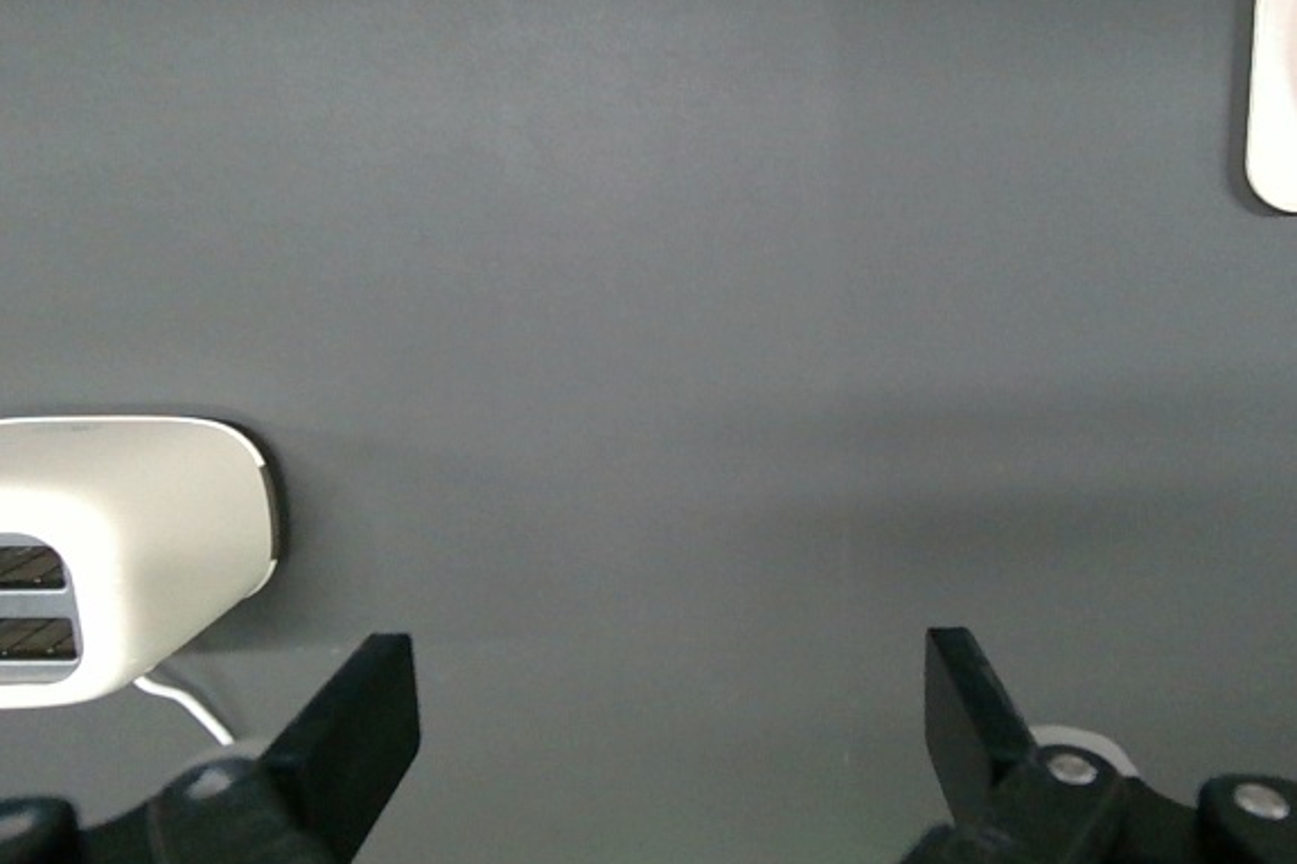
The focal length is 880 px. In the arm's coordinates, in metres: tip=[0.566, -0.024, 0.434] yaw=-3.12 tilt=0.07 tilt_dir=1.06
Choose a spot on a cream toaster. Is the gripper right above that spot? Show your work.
Cream toaster: pixel (125, 529)
Spot straight below the gripper: (737, 352)
Offset right in the image ≈ -0.332 m
Offset up in the image ≈ -0.072 m
Image right, in the arm's axes = (cos(yaw), sin(yaw)) = (cos(-3.12), sin(-3.12)) = (-1.000, -0.022)
Image up, in the arm's axes = (-sin(yaw), cos(yaw)) = (0.022, -1.000)
Move = offset right * image right + offset up * image up = -0.332 * (-1.000, -0.022) + (-0.072) * (0.022, -1.000) = (0.330, 0.079) m
Target = tip + move = (0.566, -0.024) + (0.330, 0.079) = (0.896, 0.055) m
Length of the move = sqrt(0.330^2 + 0.079^2) = 0.339 m
Lined up (within 0.02 m)? 0.339 >= 0.02, so no
